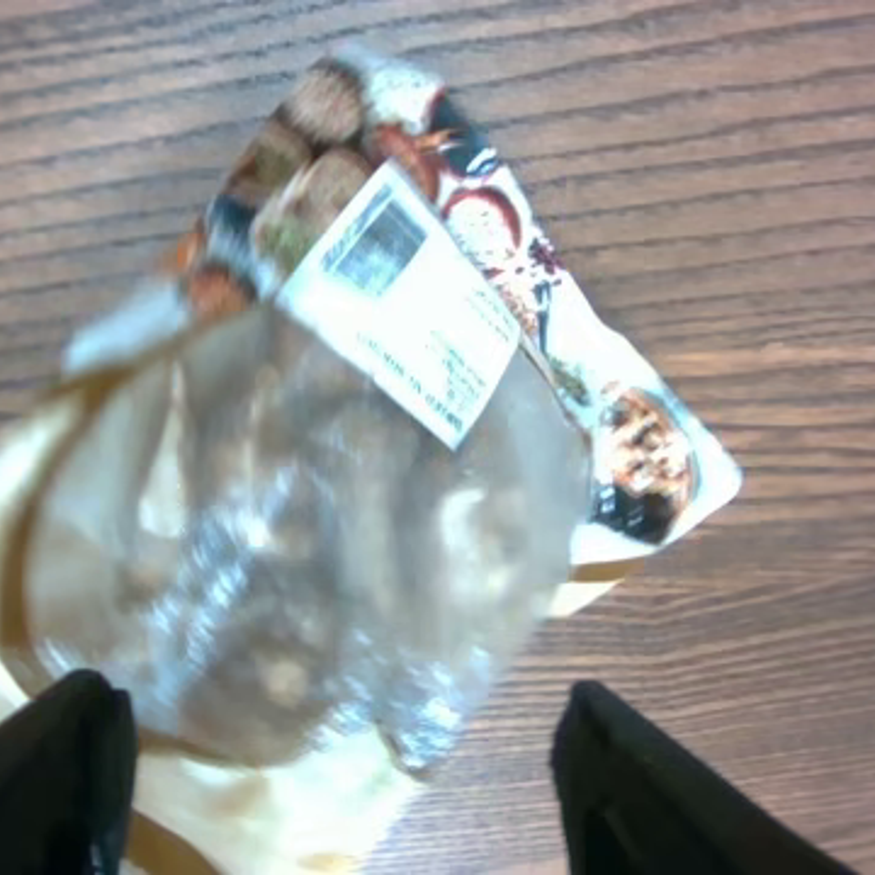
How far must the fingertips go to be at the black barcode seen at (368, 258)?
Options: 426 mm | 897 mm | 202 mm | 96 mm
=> 96 mm
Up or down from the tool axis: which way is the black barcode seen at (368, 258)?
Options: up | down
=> up
